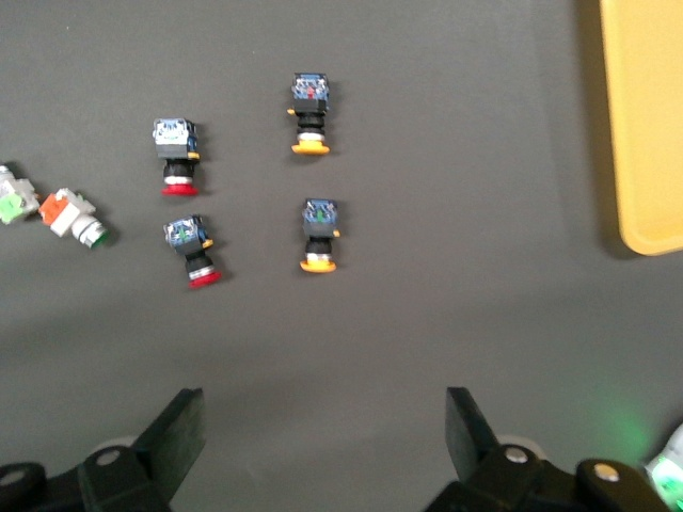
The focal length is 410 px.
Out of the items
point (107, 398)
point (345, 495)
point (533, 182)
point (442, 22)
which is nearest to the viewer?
point (442, 22)

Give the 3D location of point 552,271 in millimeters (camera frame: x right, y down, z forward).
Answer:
(245, 16, 484)

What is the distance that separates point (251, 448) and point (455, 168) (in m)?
0.425

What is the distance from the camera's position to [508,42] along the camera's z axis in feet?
1.403

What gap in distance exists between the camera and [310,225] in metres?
0.438

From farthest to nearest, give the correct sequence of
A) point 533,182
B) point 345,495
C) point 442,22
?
point 345,495 > point 533,182 > point 442,22

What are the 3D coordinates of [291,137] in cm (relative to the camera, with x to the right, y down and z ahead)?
(-5.7, -13.0, 44.6)

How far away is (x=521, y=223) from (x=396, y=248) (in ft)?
0.477

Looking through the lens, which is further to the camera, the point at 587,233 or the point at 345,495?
the point at 345,495

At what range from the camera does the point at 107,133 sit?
44.0cm

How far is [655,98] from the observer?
440 millimetres

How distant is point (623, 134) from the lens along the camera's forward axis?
16.69 inches

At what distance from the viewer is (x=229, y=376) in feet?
1.646

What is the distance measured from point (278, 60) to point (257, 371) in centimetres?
35.5

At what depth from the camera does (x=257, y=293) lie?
48.2 cm

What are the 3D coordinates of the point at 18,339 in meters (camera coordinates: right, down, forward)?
(-0.386, 0.097, 0.484)

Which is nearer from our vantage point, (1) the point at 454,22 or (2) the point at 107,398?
(1) the point at 454,22

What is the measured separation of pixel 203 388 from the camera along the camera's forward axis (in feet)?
1.653

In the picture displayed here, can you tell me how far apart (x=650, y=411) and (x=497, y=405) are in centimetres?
20.1

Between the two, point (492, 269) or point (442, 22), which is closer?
point (442, 22)

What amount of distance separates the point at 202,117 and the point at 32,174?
19.7 cm

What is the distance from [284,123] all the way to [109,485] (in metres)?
0.399

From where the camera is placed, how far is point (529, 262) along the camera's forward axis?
481 millimetres
